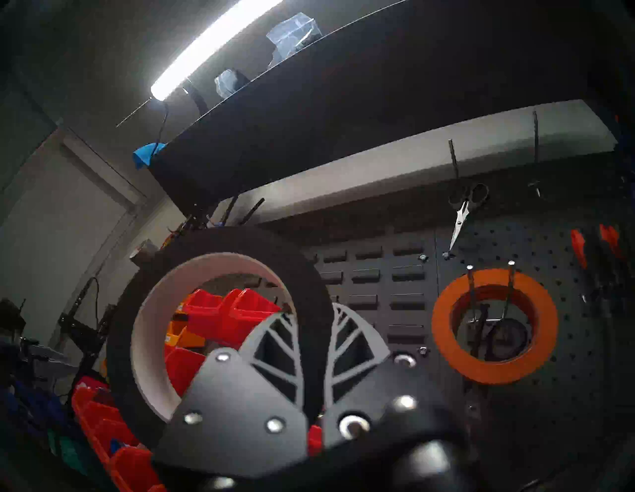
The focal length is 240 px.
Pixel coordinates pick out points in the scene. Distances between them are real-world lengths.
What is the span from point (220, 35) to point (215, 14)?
0.07m

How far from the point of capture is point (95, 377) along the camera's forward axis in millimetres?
555

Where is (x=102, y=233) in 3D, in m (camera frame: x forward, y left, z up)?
(1.901, 1.884, 0.094)

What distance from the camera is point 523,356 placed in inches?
6.84

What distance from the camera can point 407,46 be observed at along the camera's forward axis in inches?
16.76

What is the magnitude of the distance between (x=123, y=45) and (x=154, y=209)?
4.921ft

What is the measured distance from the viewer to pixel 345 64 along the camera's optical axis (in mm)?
484

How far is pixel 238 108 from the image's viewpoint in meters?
0.62

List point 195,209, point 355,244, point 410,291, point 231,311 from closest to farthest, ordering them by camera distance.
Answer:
point 231,311
point 410,291
point 355,244
point 195,209

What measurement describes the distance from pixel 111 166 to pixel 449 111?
2.69 metres

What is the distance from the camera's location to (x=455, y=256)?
0.37 m

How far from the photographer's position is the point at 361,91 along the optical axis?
52.8 centimetres

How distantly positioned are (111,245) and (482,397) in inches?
104.74

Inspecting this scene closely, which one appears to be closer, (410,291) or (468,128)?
(410,291)

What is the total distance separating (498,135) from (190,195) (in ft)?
3.68

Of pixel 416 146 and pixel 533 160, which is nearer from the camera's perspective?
pixel 533 160

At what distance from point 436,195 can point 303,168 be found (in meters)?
0.43

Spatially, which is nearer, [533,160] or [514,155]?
[533,160]

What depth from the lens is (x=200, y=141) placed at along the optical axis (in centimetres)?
74.2

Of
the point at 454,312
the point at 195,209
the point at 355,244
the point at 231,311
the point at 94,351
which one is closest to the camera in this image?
the point at 454,312

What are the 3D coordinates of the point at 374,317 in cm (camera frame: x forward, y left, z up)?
(37.8, -9.7, -11.8)

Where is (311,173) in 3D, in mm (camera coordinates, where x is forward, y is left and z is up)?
(996, 7, 292)

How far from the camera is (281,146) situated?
70.5cm
